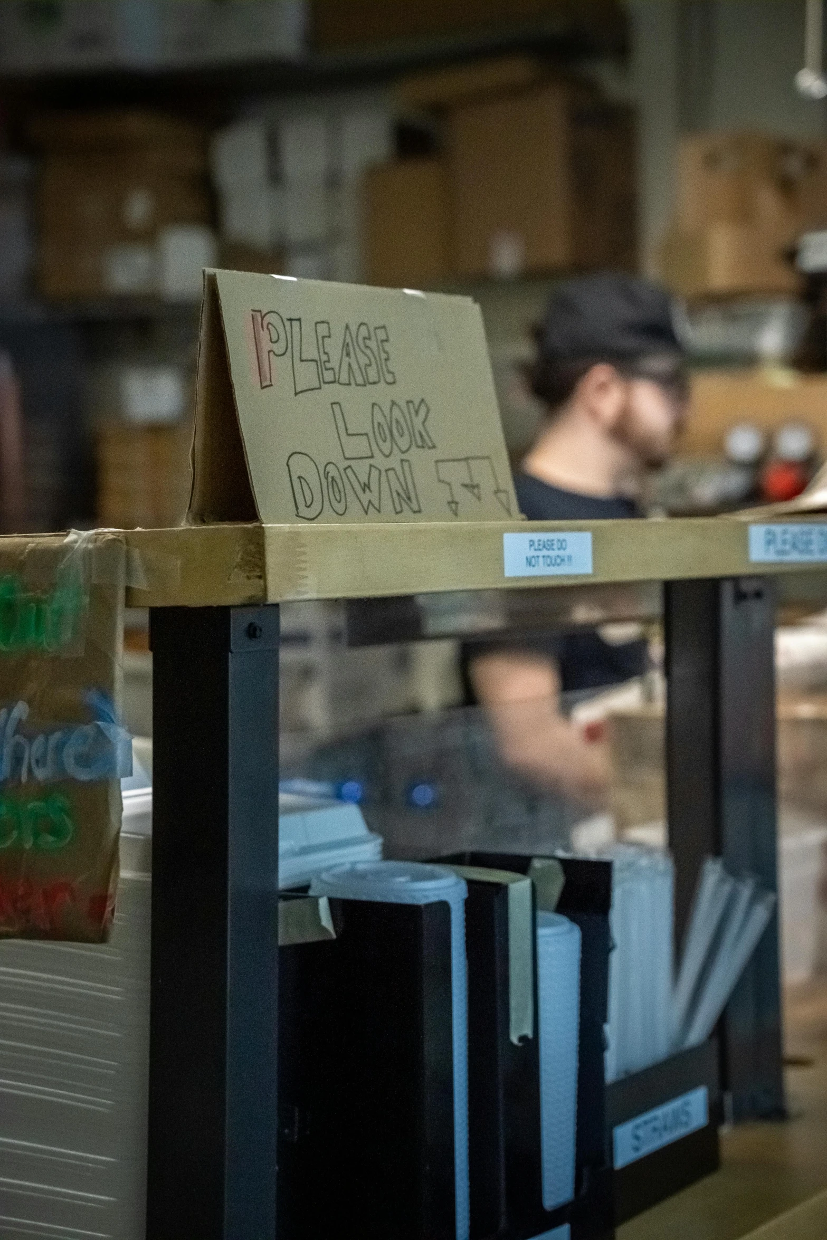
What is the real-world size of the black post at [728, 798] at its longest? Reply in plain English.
around 0.51m

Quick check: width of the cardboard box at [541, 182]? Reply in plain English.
It measures about 0.45m.

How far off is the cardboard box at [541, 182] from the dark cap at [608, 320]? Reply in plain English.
About 1.48m.

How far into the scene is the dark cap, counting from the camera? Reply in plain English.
That's 3.38m.

